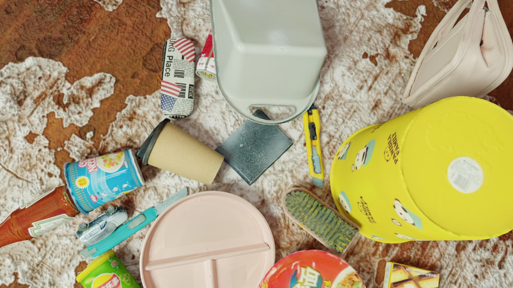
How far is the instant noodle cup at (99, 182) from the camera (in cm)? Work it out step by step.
Edges: (68, 191), (138, 165)
True size across the view ≈ 13.1 cm
Size in the image = √((138 - 68)² + (191 - 165)²) = 75 px
Focal length ≈ 370 px
Depth = focal length · true size / size in the image = 370 · 13.1 / 75 = 64.6 cm
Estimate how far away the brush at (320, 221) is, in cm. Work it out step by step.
Edges: (283, 194), (350, 243)
True size across the view ≈ 14.8 cm
Size in the image = √((350 - 283)² + (243 - 194)²) = 83 px
Depth = focal length · true size / size in the image = 370 · 14.8 / 83 = 66.0 cm
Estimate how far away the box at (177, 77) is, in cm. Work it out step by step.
Edges: (178, 38), (176, 118)
True size across the view ≈ 15.5 cm
Size in the image = √((178 - 176)² + (118 - 38)²) = 80 px
Depth = focal length · true size / size in the image = 370 · 15.5 / 80 = 71.7 cm
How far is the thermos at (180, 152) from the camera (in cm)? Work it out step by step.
Edges: (148, 136), (213, 180)
True size across the view ≈ 14.1 cm
Size in the image = √((213 - 148)² + (180 - 136)²) = 78 px
Depth = focal length · true size / size in the image = 370 · 14.1 / 78 = 66.9 cm
